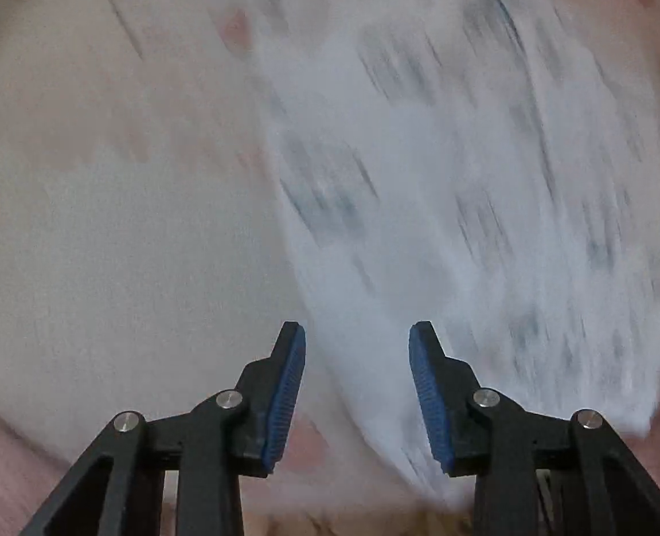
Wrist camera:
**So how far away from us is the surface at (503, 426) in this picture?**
Approx. 2.7 in.

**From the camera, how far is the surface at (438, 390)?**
Approx. 3.4 in.

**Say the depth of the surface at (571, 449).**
Approx. 2.5 in.

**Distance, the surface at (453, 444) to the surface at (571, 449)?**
Approx. 1.2 in.

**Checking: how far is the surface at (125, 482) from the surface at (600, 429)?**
Approx. 4.4 in.

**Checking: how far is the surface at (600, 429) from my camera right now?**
Approx. 2.4 in.

